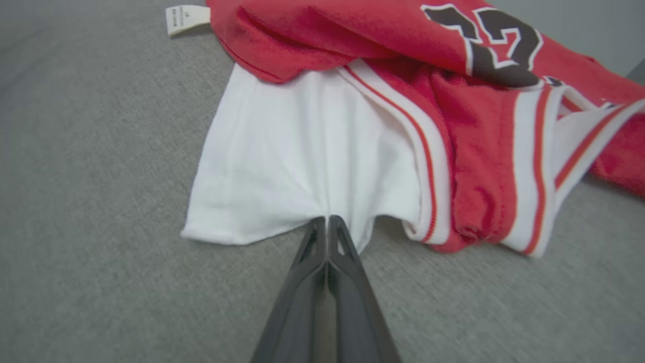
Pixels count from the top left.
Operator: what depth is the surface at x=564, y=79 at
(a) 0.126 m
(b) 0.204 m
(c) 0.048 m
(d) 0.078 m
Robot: (a)
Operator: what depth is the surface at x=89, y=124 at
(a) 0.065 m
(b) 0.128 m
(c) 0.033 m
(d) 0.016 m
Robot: (b)
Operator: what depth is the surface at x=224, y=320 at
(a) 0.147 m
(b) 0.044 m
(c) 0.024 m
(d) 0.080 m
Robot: (d)
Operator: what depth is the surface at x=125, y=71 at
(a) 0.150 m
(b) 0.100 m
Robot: (a)
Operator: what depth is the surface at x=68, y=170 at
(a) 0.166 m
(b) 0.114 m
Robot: (b)
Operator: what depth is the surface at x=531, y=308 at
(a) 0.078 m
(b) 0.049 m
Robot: (a)
